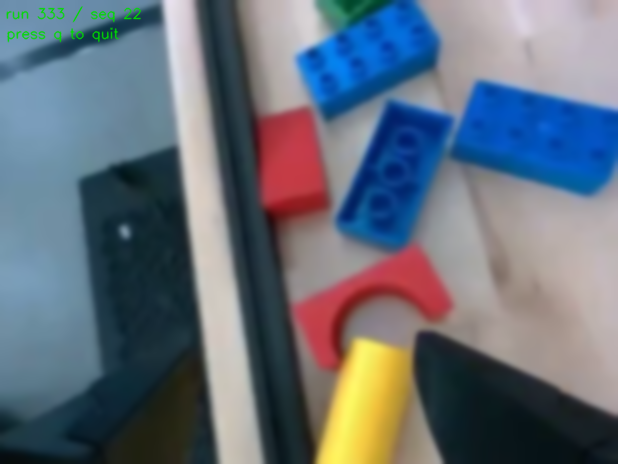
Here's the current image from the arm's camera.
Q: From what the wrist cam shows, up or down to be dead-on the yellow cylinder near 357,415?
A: Nudge it down.
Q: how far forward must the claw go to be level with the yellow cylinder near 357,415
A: 0.06 m in the pointing direction.
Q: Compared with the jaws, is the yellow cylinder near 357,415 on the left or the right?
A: Should be right.
